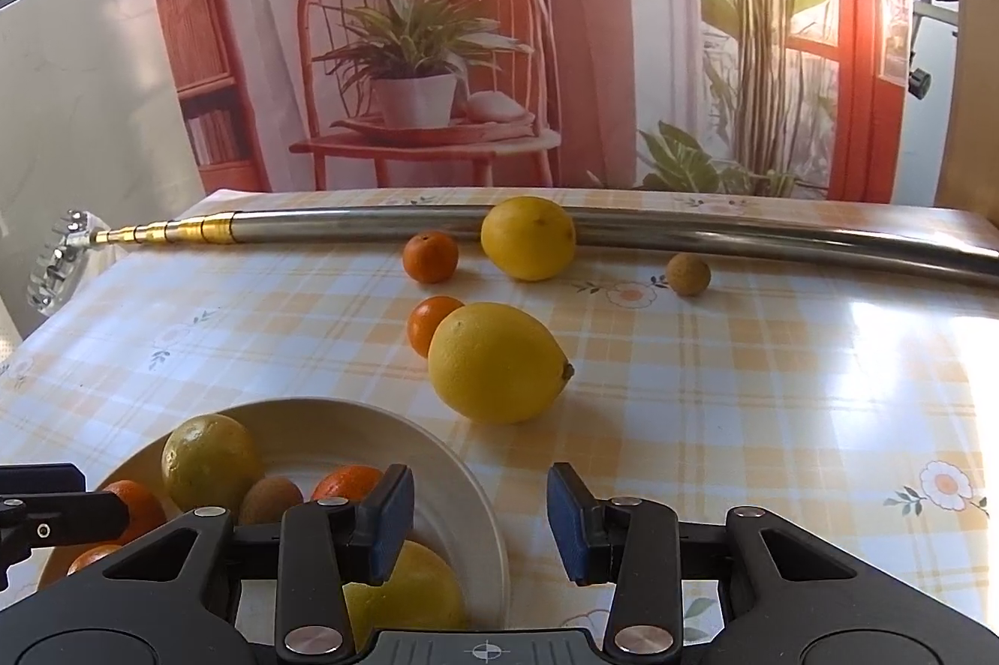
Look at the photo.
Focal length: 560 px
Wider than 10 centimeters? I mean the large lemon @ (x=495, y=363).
no
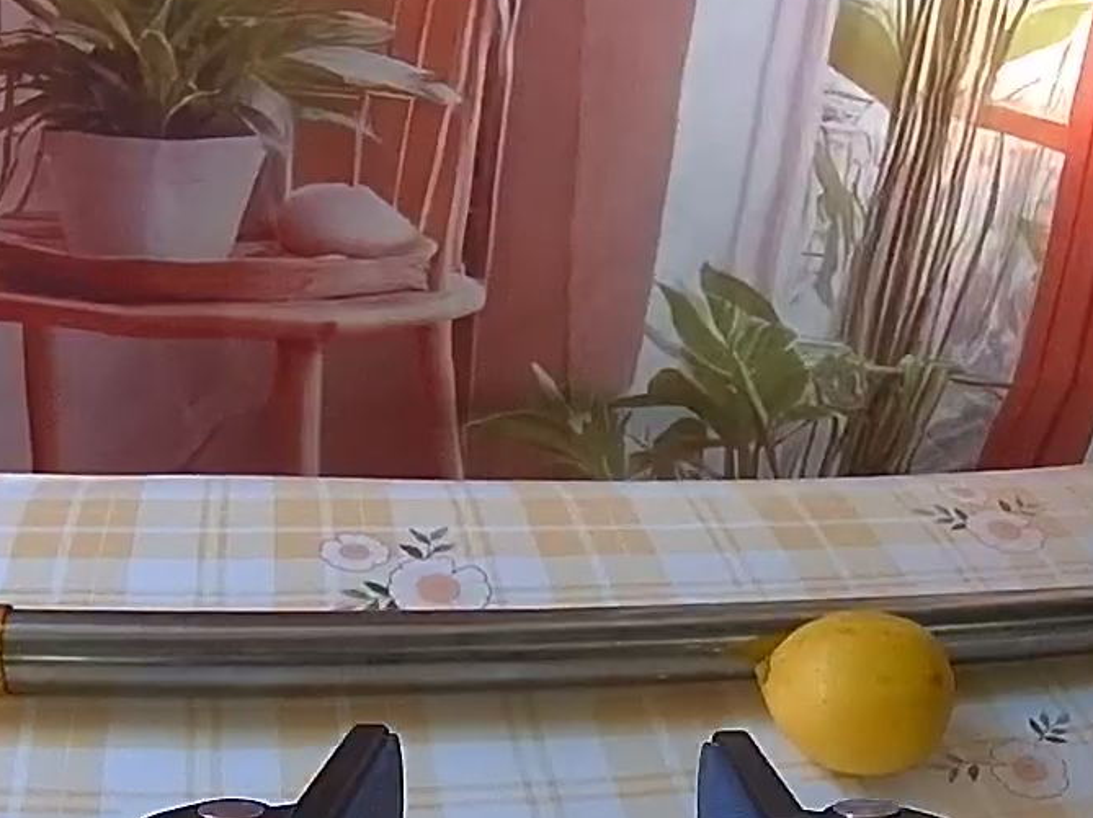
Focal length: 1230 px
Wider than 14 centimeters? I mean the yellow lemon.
no
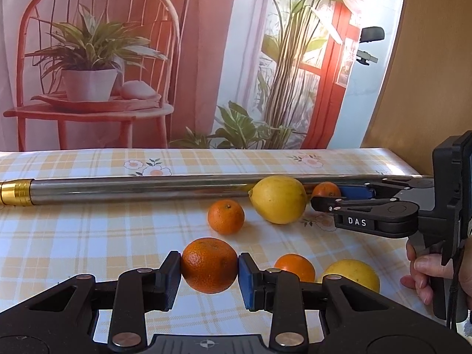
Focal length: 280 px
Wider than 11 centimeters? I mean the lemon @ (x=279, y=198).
no
